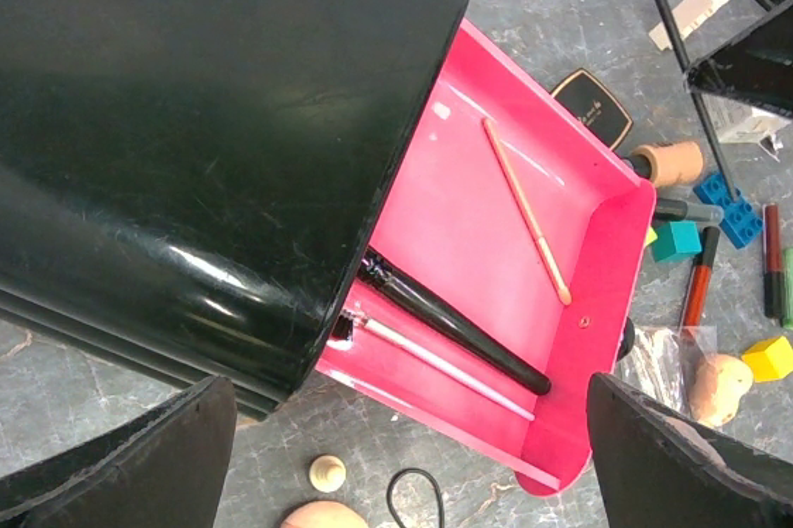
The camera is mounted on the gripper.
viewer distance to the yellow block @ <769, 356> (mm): 463
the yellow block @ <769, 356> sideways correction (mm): 274 right
